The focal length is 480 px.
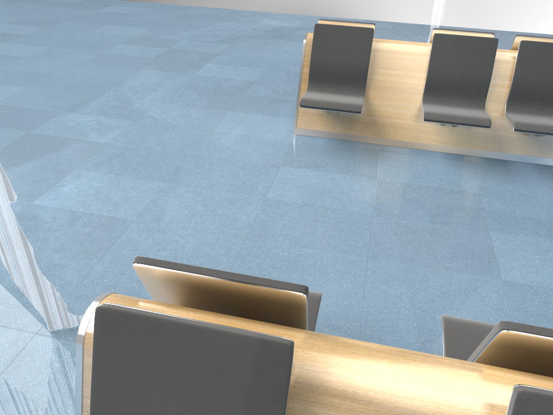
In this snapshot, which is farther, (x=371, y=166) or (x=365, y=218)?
(x=371, y=166)

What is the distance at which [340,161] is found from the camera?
383 centimetres

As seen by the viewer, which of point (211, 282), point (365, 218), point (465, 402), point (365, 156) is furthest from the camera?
point (365, 156)

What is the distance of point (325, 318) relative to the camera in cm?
238

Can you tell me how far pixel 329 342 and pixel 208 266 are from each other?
1.55 metres

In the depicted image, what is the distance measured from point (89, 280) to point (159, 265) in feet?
4.74

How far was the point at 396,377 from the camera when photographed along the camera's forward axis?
1.15 m

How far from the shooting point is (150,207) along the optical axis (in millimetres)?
3174

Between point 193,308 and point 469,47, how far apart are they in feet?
11.1

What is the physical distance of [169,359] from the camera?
1.14 metres

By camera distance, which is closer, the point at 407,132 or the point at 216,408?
the point at 216,408

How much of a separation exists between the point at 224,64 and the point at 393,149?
2855 millimetres

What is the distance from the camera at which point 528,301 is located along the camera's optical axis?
99.6 inches

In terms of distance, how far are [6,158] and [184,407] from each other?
10.7 feet

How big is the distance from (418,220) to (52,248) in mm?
2266

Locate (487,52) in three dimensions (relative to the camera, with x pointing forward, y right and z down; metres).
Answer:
(3.77, 1.66, -1.22)

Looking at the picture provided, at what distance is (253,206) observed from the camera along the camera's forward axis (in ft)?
10.6

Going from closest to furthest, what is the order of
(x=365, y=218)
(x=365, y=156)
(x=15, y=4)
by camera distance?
(x=365, y=218)
(x=365, y=156)
(x=15, y=4)

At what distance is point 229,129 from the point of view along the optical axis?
429 cm

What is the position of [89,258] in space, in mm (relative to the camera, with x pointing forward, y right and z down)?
(2712, -1060, 286)

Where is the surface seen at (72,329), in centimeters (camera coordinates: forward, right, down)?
(226, -96, 58)

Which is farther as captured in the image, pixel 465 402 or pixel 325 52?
pixel 325 52

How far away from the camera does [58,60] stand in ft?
19.4
